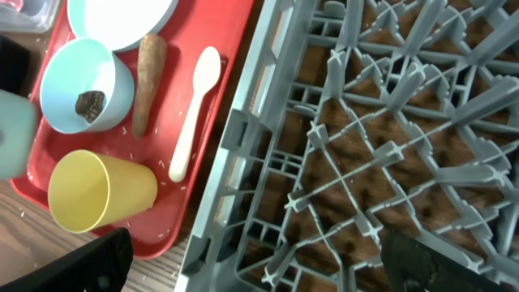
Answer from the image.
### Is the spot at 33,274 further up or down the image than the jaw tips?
The spot at 33,274 is further down in the image.

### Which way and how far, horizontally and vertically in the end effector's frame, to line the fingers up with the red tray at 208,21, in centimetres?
It's 6.2 cm to the left and 7.6 cm up.

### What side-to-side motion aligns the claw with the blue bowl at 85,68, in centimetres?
About 22.8 cm to the left.

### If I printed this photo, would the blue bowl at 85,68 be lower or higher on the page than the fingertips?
The blue bowl at 85,68 is higher in the photo.

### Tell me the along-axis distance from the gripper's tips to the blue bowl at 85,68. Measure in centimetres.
About 28.2 cm, forward only.

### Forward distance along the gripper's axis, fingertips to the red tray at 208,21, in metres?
About 0.284 m along the axis.

